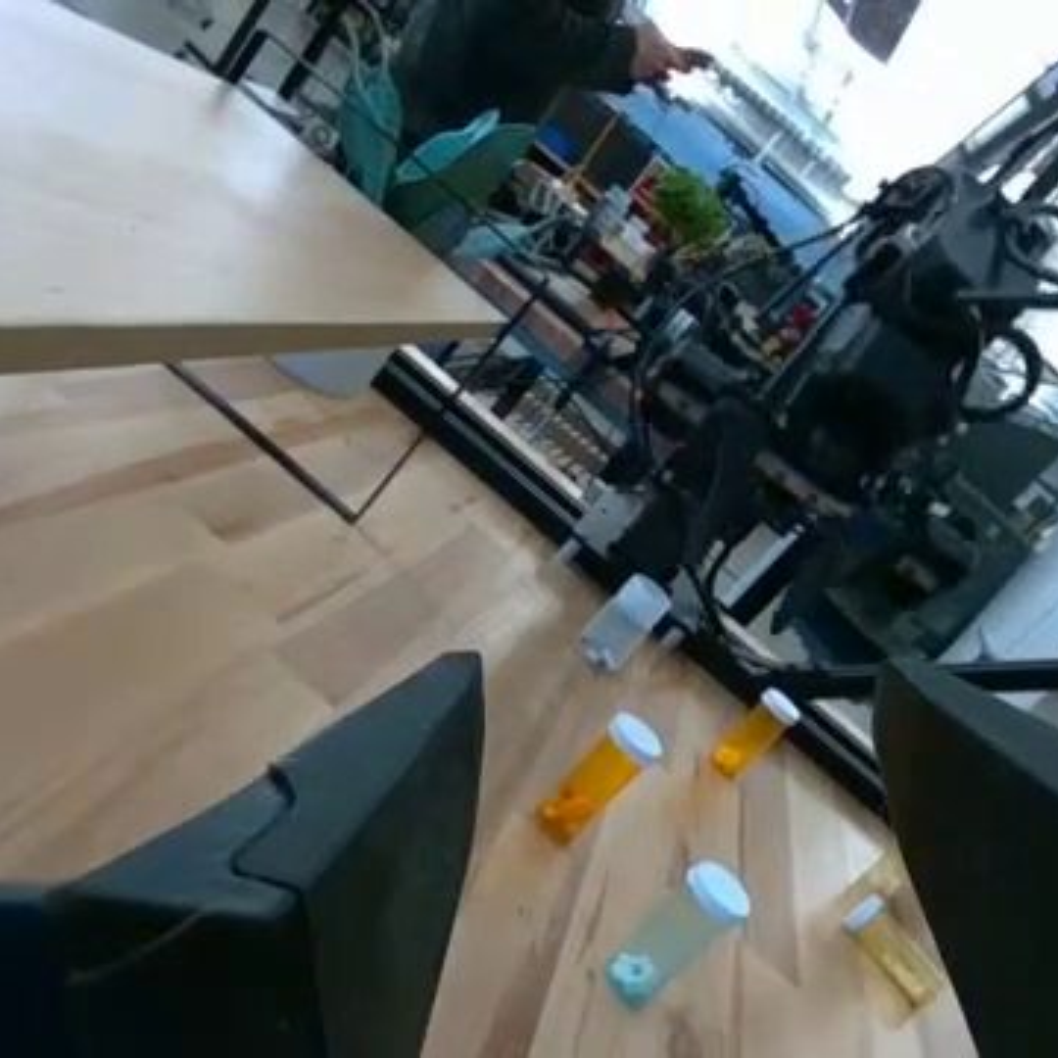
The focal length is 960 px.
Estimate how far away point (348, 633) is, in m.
0.455
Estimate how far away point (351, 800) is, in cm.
7.0
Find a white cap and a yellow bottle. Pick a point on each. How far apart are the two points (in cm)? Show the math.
White cap: at (718, 894), depth ~ 37.0 cm
Yellow bottle: at (627, 747), depth ~ 43.2 cm
Difference across the image ~ 5.6 cm
Depth difference = 43.2 - 37.0 = 6.2 cm
Total distance = sqrt(difference across the image**2 + depth difference**2) = sqrt(5.6**2 + 6.2**2) = 8.4 cm
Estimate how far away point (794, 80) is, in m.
3.829
